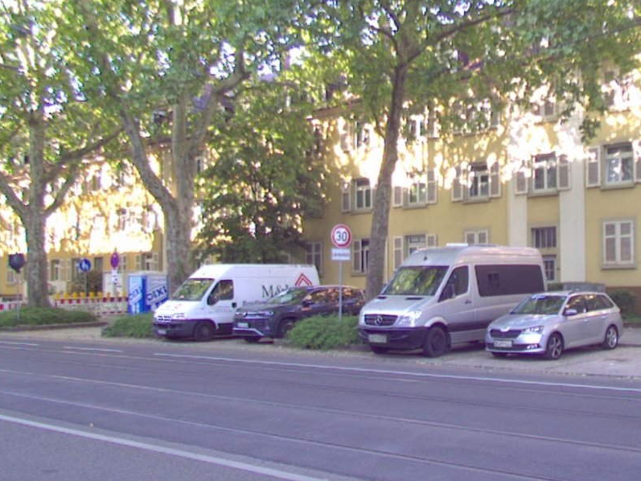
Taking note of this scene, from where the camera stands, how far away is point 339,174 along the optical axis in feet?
132

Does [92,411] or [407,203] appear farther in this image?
[407,203]

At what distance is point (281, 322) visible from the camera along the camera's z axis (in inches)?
917

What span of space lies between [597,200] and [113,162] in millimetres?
27218

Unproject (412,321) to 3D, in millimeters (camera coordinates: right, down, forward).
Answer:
(2069, 1760, 17874)

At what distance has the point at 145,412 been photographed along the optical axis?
10.1m

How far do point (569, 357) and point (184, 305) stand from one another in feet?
40.8

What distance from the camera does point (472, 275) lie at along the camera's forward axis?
62.8ft

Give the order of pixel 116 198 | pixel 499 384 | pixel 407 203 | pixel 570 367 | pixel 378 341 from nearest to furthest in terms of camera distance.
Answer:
pixel 499 384, pixel 570 367, pixel 378 341, pixel 407 203, pixel 116 198

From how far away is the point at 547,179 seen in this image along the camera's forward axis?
31.6 meters

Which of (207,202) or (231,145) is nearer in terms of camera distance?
(231,145)

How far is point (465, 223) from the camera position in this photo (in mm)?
34301

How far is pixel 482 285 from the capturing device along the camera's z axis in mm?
19435

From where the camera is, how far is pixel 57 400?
11604 mm

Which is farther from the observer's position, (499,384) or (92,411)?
(499,384)

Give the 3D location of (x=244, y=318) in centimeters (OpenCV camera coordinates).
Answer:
(-205, 218, 2340)

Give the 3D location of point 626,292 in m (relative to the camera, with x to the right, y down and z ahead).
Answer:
(11.01, 1.78, 27.55)

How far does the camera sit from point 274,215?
129ft

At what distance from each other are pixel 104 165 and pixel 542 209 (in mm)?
34270

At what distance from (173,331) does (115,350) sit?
2.46m

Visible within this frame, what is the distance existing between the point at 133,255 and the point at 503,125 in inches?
1131

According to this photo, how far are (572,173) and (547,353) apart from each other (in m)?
15.3

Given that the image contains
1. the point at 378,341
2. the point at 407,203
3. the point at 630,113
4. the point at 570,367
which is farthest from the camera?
the point at 407,203
